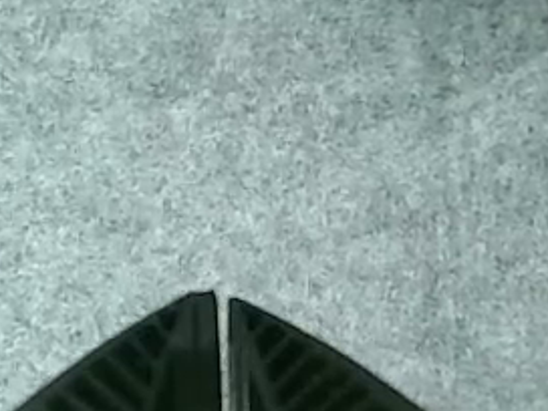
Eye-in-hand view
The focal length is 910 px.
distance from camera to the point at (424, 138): 20.9 cm
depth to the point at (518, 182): 20.9 cm
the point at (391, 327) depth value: 22.4 cm
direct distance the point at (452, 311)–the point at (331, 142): 5.0 cm
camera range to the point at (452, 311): 22.0 cm
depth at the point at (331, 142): 21.2 cm
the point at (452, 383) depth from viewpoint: 22.5 cm
